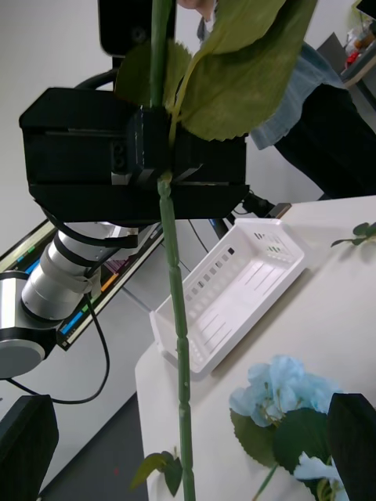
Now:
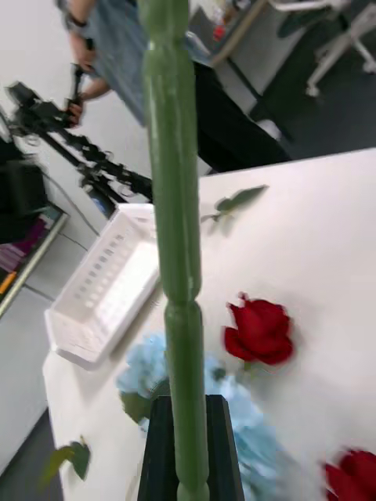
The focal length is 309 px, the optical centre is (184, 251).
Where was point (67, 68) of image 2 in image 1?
hidden
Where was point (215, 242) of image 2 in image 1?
[351, 267]
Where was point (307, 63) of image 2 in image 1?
out of view
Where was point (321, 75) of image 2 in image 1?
out of view
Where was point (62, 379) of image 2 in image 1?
[155, 383]
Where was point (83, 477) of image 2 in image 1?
[174, 494]
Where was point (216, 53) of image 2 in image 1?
[347, 78]
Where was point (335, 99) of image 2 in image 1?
out of view
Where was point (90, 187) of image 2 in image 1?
hidden
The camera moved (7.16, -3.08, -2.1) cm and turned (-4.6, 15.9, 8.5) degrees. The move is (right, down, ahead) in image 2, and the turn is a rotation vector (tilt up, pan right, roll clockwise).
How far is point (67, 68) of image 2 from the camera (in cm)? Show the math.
Same point in image 1: hidden, so can't triangulate
Estimated depth ~ 202.3 cm
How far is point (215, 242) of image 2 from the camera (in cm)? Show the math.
Same point in image 1: (351, 267)
Lens distortion: small
Corrected for the turn = (351, 267) rotated by (4.6, -15.9, -8.5) degrees = (252, 225)
Parallax in x = 252 - 215 = 37 px
Pixels from centre = 252 - 184 = 68 px
Depth = (focal length * move right - pixels from centre * move ahead) / parallax = (309 * 7.16 - 68 * (-2.1)) / 37 = (2212.44 - (-142.8)) / 37 = 2355.24 / 37 = 63.7 cm
